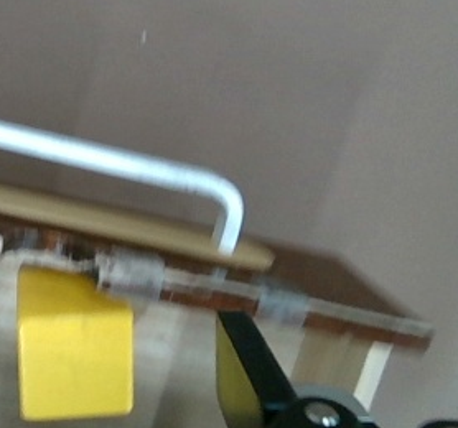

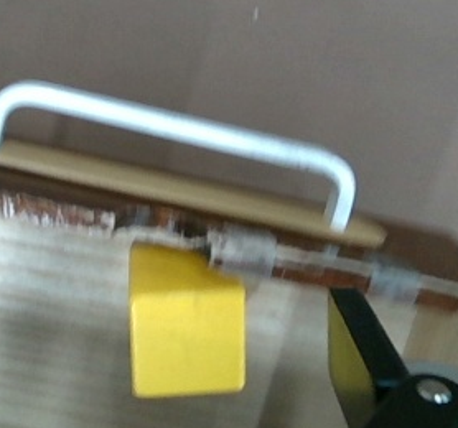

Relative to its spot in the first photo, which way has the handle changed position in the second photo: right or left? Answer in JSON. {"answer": "right"}
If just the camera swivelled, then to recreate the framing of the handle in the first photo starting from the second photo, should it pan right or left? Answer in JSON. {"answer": "right"}
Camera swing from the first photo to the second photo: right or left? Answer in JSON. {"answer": "left"}
